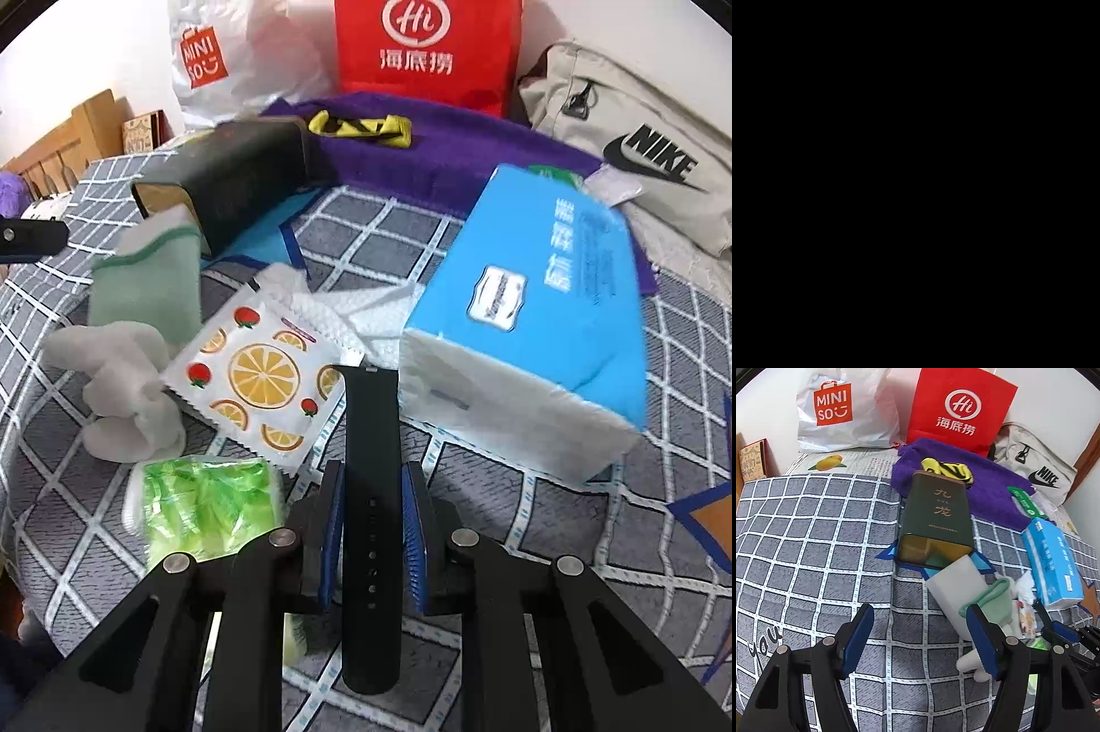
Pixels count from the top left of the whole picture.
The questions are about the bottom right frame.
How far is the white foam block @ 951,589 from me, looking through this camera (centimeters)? From where the picture was taken, the white foam block @ 951,589 is about 15.9 cm away.
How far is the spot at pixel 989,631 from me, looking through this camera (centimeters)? From where the picture was taken, the spot at pixel 989,631 is about 7.6 cm away.
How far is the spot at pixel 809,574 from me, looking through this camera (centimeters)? From where the picture was taken, the spot at pixel 809,574 is about 17.7 cm away.
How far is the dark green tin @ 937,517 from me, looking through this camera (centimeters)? From where the picture was taken, the dark green tin @ 937,517 is about 18.1 cm away.
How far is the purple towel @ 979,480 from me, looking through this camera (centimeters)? From where the picture was taken, the purple towel @ 979,480 is about 36.1 cm away.
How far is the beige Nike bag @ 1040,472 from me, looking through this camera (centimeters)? From where the picture was taken, the beige Nike bag @ 1040,472 is about 37.5 cm away.
